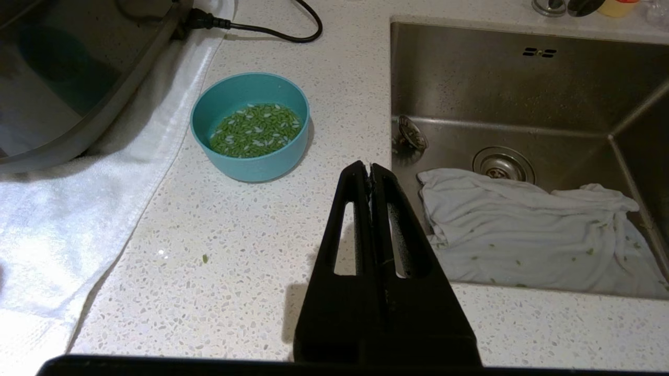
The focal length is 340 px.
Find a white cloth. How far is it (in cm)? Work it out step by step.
Pixel: (521, 235)
Endpoints: (429, 222), (645, 241)
Apparent span = √((645 - 429)² + (241 - 222)²) = 217 px
True span ≈ 36.4 cm
Distance = focal length × true span / apparent span = 340 × 36.4 / 217 = 57.0 cm
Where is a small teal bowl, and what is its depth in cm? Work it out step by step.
Pixel: (242, 89)
Endpoints: (250, 72), (250, 181)
Apparent span = 181 - 72 = 109 px
True span ≈ 11.4 cm
Distance = focal length × true span / apparent span = 340 × 11.4 / 109 = 35.6 cm
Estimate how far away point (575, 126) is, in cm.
63.9
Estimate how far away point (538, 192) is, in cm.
58.0
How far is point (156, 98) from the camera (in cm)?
40.4
